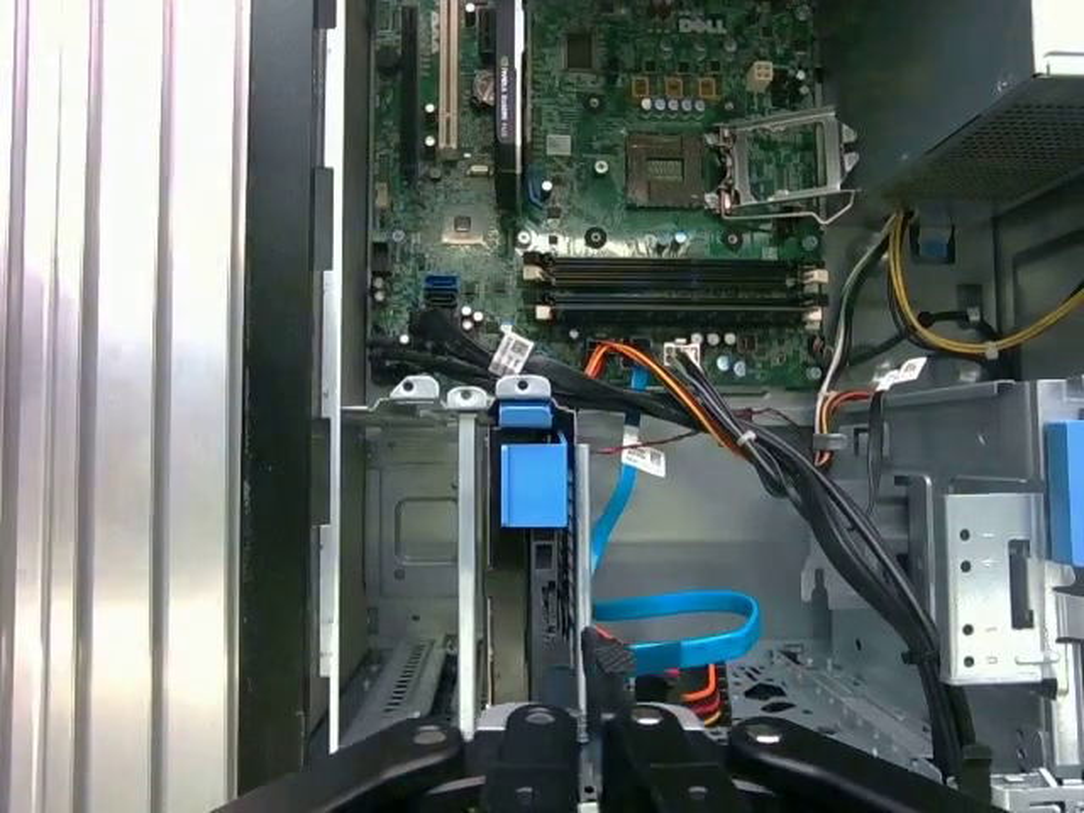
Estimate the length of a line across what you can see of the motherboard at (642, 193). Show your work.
Actual size ≈ 22.0 cm
Edges: (373, 193), (795, 193)
Apparent size = 795 − 373 = 422 px
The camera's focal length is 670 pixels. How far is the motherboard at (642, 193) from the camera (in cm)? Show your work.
Distance = focal length × actual size / apparent size = 670 × 22.0 / 422 = 34.9 cm
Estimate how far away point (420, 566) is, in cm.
36.1
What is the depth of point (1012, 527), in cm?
21.5
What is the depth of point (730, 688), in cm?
32.7
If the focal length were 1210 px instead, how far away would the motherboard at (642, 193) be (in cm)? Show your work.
Distance = focal length × actual size / apparent size = 1210 × 22.0 / 422 = 63.1 cm
